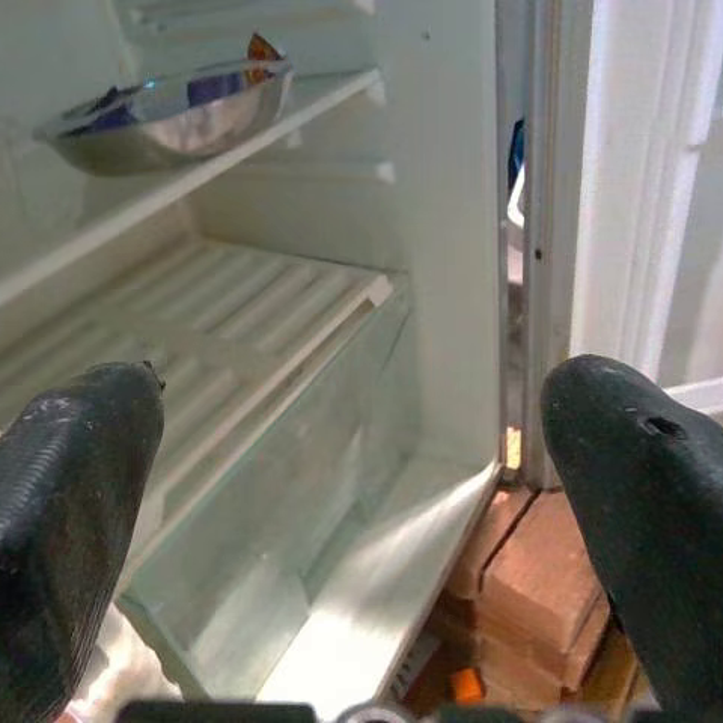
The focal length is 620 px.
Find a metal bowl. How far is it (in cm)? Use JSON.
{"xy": [169, 121], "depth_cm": 32.6}
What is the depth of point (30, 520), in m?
0.06
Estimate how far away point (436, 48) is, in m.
0.44
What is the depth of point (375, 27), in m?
0.45
